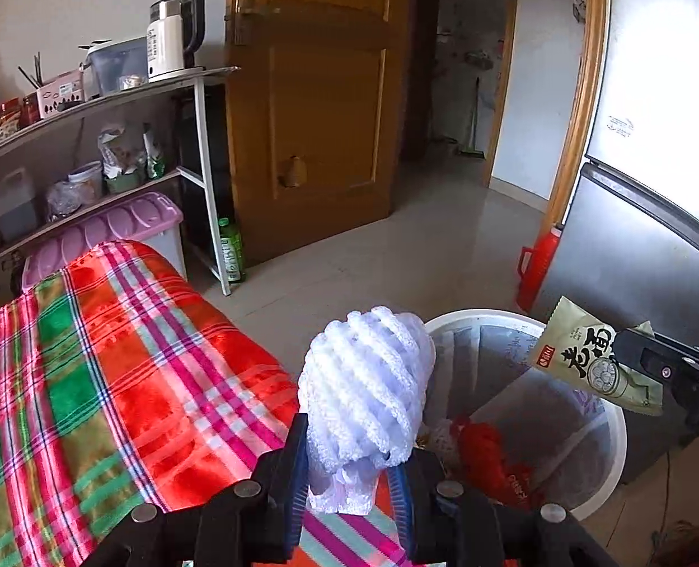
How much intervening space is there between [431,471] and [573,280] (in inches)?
25.80

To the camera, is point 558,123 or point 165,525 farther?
point 558,123

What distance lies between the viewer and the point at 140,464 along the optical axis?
15.1cm

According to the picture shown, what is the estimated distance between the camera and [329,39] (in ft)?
3.26

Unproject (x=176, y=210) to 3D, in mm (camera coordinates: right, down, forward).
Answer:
(-512, -233, 925)

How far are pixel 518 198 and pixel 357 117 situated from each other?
1.53 metres

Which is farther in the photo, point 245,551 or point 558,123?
point 558,123

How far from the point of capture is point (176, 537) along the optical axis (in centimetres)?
5.4

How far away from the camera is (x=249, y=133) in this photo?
101.3 cm

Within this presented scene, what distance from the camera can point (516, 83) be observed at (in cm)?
187.5

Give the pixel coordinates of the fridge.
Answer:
[690,222]

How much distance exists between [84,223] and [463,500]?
4.145 ft

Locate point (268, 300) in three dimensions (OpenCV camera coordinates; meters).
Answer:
(-0.269, 0.053, 1.122)

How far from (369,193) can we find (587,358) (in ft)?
4.72

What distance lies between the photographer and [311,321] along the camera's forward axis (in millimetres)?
1055

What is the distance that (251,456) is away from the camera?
165 mm

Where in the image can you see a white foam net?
[369,384]

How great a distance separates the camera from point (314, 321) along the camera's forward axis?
1.06 metres

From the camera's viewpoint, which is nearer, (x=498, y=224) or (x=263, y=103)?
(x=263, y=103)
